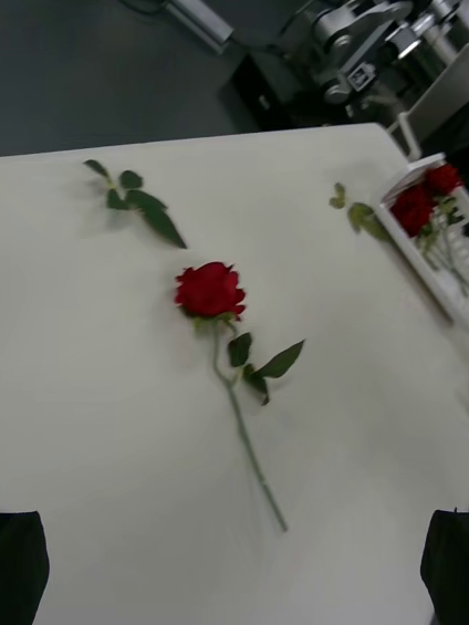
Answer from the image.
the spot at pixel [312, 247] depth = 74.6 cm
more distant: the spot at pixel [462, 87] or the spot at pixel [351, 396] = the spot at pixel [462, 87]
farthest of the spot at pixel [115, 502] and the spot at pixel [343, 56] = the spot at pixel [343, 56]
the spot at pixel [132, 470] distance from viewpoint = 40.3 cm
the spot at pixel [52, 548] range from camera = 34.1 cm
